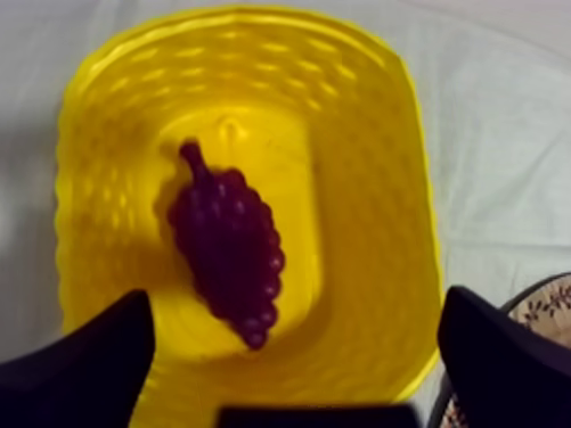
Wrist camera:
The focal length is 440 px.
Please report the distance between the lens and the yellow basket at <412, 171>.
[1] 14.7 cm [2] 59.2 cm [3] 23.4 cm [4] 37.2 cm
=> [3]
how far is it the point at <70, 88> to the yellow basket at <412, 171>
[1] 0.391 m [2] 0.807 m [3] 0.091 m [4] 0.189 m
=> [4]
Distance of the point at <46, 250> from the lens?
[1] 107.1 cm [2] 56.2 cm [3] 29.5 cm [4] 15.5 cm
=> [3]
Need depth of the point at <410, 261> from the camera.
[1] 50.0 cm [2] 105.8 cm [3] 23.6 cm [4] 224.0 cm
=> [3]
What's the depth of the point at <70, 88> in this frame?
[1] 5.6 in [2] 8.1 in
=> [2]
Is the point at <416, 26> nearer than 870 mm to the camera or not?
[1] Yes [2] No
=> [1]
